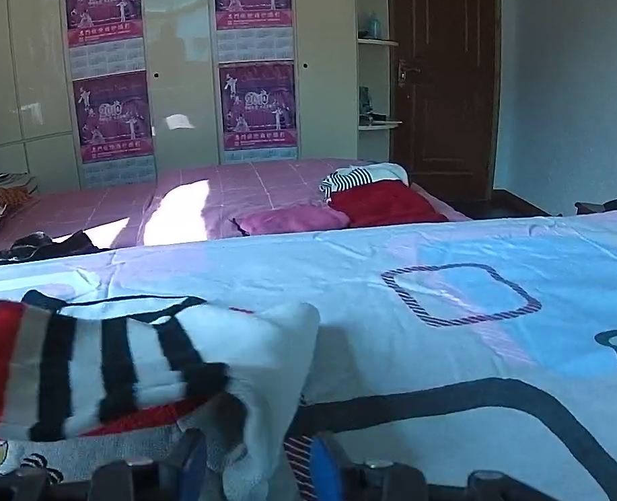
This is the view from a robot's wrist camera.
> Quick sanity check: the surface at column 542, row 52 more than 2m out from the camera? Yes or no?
Yes.
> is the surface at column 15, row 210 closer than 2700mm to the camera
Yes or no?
Yes.
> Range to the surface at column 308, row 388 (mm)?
About 296mm.
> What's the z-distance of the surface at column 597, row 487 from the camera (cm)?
About 21.0cm.
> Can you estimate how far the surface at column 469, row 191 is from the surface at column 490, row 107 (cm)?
About 64.3cm.
